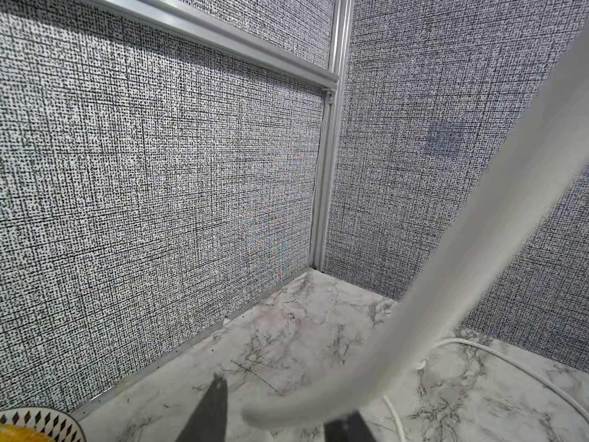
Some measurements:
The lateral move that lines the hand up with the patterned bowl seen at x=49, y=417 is 10 inches to the left.
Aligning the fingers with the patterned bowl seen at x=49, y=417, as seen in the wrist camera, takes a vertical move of 9 inches down.
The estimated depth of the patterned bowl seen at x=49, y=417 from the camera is 12 inches.
